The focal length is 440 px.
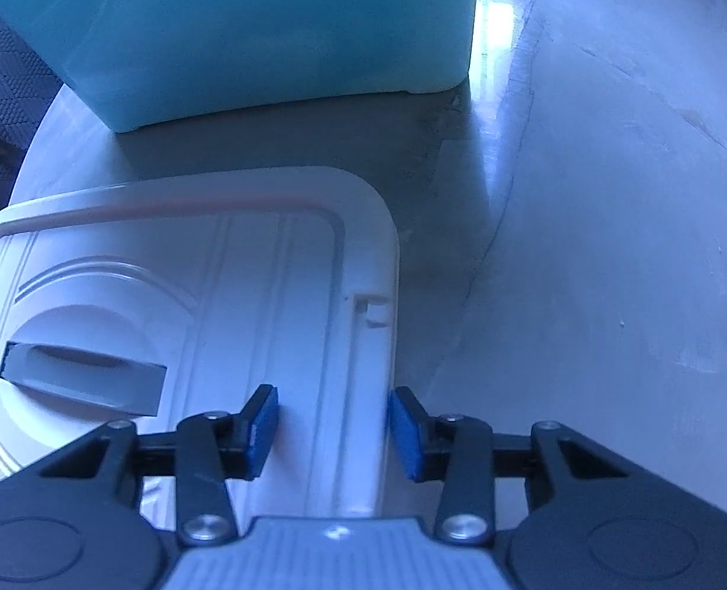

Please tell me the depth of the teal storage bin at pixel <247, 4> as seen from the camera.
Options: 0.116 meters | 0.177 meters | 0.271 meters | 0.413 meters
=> 0.177 meters
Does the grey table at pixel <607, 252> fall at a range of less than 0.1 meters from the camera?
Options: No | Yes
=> No
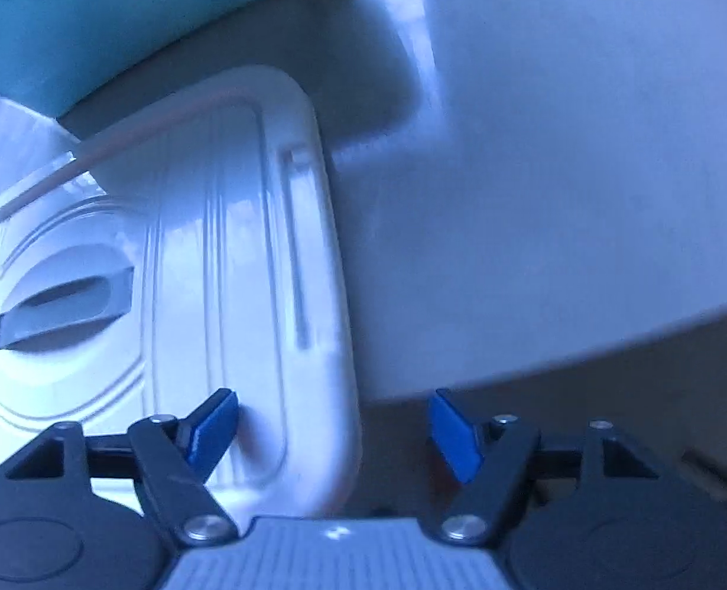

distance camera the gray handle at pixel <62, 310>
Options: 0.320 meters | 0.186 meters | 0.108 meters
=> 0.186 meters
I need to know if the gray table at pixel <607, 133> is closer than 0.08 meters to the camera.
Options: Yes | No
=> No
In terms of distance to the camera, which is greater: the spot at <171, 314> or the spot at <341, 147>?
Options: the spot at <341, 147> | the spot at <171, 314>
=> the spot at <341, 147>
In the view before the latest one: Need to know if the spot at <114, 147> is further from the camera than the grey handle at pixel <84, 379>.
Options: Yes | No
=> Yes
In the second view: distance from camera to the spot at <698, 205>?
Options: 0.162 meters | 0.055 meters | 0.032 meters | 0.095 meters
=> 0.162 meters
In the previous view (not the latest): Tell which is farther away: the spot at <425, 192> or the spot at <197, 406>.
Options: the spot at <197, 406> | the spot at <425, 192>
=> the spot at <425, 192>
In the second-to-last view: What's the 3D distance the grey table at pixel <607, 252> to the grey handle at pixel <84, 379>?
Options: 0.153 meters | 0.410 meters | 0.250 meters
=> 0.250 meters
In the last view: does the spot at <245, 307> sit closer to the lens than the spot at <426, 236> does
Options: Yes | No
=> Yes
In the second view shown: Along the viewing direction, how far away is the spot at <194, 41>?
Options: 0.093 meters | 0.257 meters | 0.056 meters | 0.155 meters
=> 0.257 meters
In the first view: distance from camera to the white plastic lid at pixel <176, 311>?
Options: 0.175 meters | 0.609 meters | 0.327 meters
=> 0.175 meters
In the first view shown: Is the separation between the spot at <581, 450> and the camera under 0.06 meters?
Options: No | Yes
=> No
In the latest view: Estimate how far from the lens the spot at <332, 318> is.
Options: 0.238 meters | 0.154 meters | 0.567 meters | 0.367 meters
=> 0.154 meters
